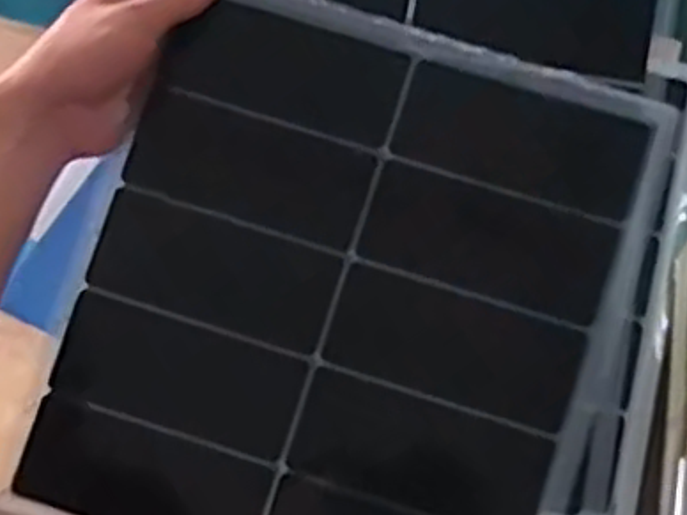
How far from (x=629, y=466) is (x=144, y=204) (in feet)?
0.995

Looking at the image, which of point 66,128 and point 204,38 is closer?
point 66,128

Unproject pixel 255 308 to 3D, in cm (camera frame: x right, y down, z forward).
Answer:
(-4.8, 2.9, 57.1)

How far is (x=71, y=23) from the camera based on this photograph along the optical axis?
0.554m

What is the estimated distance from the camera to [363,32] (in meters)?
0.586

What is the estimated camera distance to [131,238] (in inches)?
22.91

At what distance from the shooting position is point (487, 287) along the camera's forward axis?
1.852 ft

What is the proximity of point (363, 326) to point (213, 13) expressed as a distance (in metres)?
0.197

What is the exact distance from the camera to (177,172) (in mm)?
594

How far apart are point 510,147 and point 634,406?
0.251 m

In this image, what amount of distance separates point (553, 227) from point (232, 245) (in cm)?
17.7

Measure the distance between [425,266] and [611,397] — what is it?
0.124 m

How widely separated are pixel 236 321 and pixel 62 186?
0.485 meters

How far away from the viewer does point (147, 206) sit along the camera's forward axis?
58.3 cm

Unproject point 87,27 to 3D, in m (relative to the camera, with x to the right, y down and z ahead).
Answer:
(-0.133, -0.119, 0.551)

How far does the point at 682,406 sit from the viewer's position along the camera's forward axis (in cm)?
55.0

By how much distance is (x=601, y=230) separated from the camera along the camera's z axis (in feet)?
1.847

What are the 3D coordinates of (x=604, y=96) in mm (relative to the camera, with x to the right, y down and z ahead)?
(143, -88, 575)

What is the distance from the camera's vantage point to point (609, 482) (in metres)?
0.546
